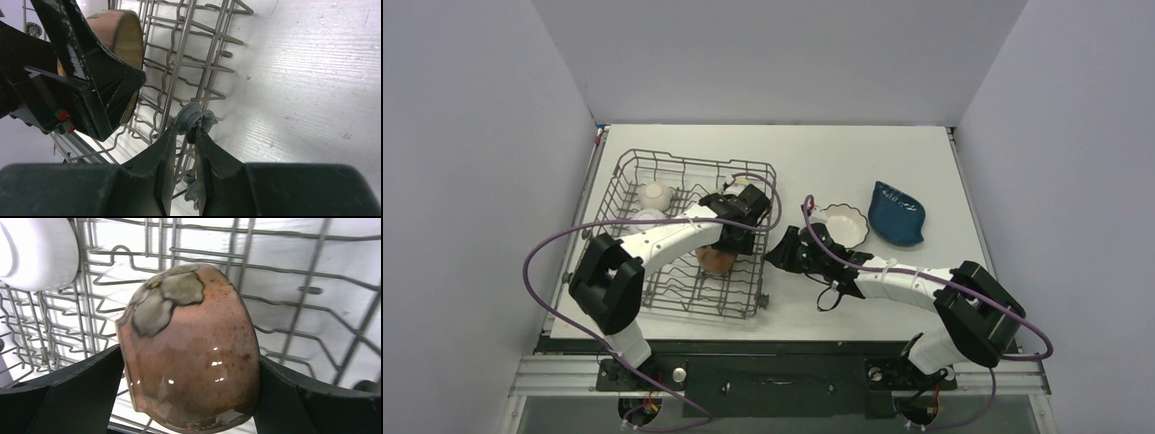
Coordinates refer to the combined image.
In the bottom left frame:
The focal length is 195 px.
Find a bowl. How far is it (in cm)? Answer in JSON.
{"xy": [193, 353], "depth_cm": 9.7}
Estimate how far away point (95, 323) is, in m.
0.267
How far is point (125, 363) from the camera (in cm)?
11.0
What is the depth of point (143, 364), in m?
0.103
